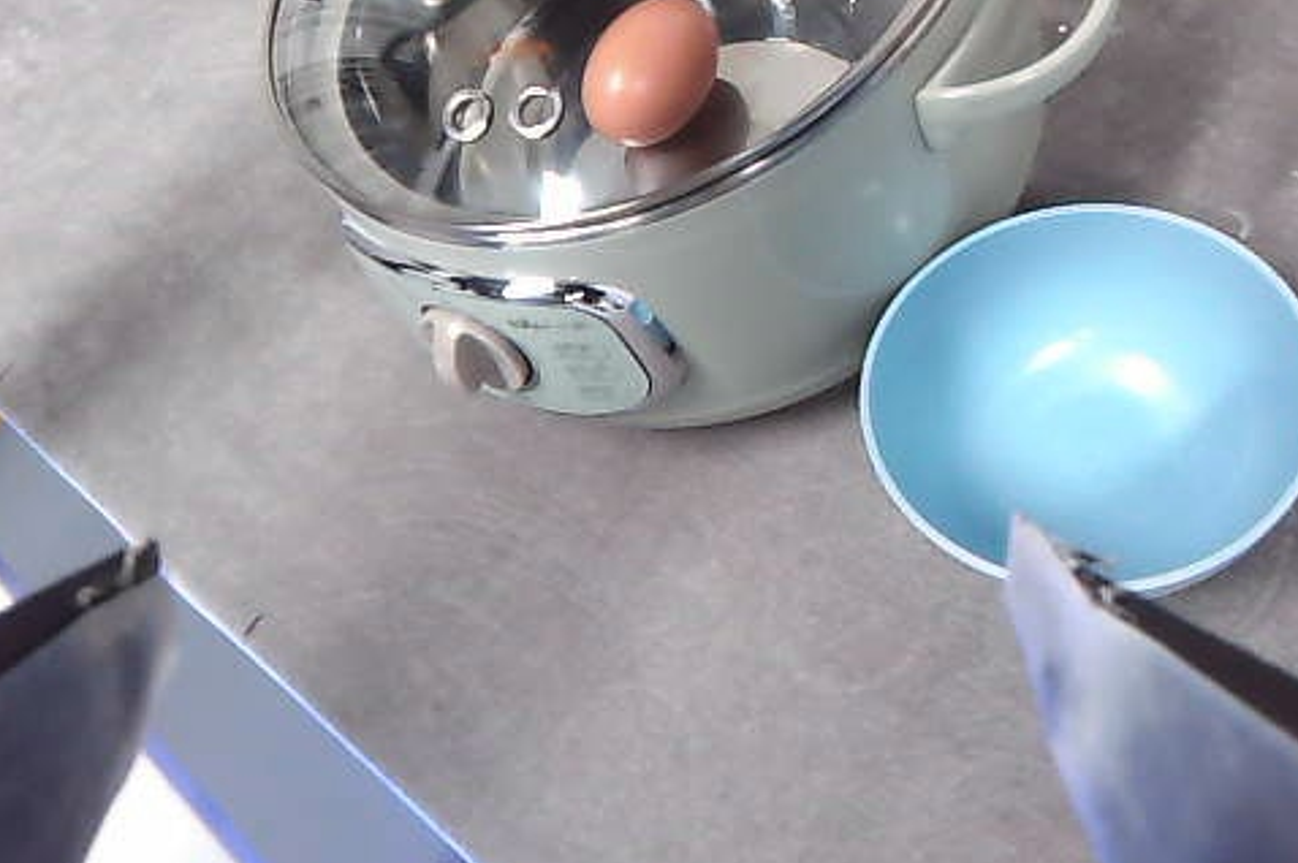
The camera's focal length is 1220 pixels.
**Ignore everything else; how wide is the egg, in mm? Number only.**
56

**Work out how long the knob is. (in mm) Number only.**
35

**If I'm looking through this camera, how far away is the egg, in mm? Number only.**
417

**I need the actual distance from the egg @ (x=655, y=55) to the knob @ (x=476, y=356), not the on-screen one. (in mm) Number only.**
124

